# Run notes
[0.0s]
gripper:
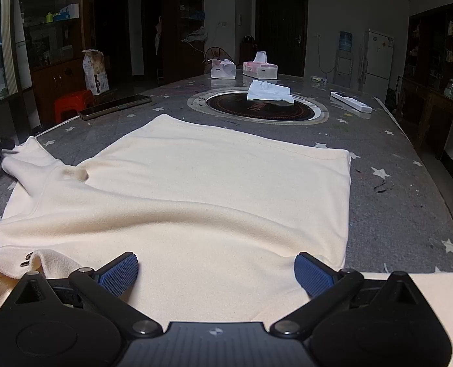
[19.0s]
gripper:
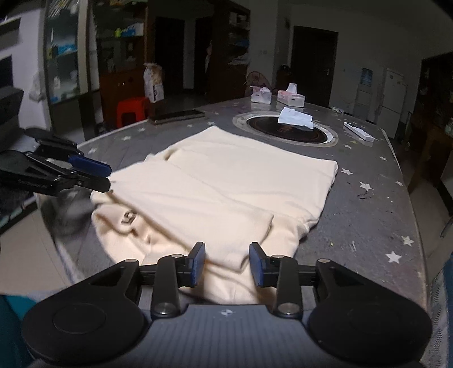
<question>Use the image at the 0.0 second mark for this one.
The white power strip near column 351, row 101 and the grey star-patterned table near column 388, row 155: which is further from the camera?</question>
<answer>The white power strip.</answer>
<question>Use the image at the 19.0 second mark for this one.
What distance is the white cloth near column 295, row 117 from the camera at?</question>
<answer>65.1 cm.</answer>
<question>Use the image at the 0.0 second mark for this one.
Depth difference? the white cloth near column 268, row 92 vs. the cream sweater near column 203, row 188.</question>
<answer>38.3 cm.</answer>
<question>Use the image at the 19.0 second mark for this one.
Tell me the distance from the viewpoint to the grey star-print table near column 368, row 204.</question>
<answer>27.9 cm.</answer>
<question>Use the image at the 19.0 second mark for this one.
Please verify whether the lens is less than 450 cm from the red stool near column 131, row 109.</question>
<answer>Yep.</answer>
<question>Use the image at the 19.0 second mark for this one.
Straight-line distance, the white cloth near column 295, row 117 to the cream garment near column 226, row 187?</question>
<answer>50.6 cm.</answer>
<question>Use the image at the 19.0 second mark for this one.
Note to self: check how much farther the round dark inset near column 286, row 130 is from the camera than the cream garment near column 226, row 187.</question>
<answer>26.9 cm.</answer>
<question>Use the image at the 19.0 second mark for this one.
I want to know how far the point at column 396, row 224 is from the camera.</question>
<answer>23.9 cm.</answer>
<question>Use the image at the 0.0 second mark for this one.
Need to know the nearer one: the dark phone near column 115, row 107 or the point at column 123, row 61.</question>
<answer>The dark phone near column 115, row 107.</answer>
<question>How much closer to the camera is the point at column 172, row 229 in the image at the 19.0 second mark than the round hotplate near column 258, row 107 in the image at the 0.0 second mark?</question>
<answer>31.1 cm.</answer>
